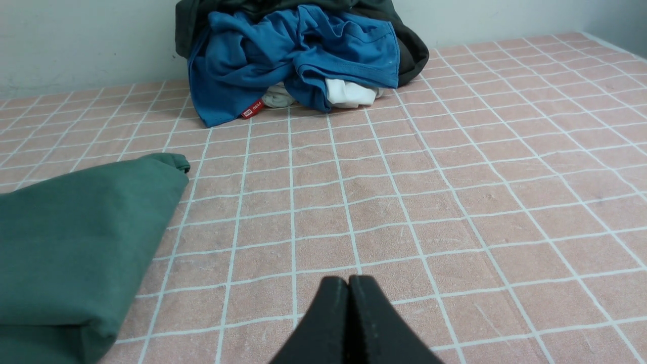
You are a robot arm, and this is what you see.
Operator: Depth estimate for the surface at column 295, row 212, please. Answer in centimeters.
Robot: 40.3
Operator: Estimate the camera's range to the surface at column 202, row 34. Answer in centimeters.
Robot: 56.5
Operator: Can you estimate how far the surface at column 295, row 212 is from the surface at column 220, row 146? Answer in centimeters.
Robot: 16.5
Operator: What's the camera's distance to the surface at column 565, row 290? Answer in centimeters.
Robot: 30.5
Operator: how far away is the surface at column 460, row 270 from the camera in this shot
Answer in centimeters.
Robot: 32.8
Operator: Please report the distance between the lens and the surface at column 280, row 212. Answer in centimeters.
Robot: 40.5
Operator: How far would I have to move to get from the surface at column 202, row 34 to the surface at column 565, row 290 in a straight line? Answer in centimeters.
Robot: 48.3
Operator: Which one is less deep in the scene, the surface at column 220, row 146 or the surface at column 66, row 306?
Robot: surface at column 66, row 306
